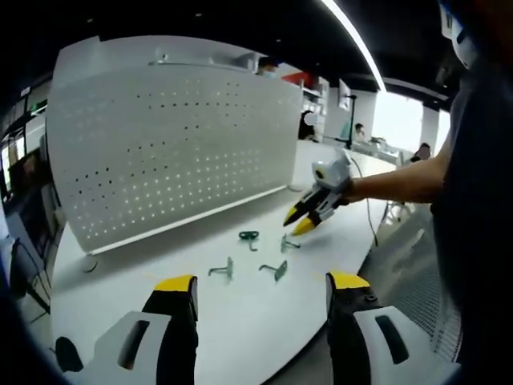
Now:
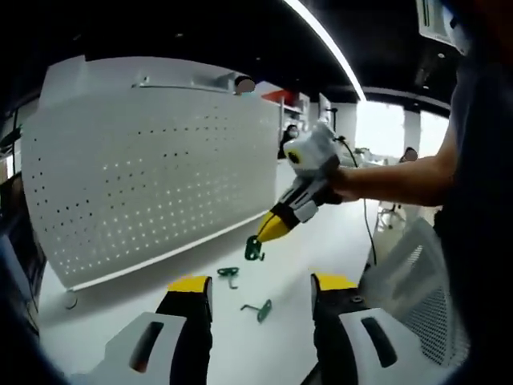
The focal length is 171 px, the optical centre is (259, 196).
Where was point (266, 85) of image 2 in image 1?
[286, 66]
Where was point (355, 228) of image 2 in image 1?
[365, 210]
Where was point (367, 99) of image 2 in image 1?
[387, 90]
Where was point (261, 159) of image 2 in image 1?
[281, 136]
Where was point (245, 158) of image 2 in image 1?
[269, 134]
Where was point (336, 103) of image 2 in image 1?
[355, 90]
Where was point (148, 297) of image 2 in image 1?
[168, 258]
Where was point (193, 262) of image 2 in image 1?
[215, 227]
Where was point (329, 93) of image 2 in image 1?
[349, 80]
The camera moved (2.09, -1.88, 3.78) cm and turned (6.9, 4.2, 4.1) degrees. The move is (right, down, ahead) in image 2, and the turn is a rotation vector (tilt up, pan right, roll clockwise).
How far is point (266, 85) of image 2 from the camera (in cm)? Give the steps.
Match in image 1: (286, 66)
Lens distortion: too large to triangulate
Depth ~ 355.2 cm
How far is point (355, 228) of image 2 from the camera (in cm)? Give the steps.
Match in image 1: (365, 210)
Lens distortion: too large to triangulate
Depth ~ 49.2 cm
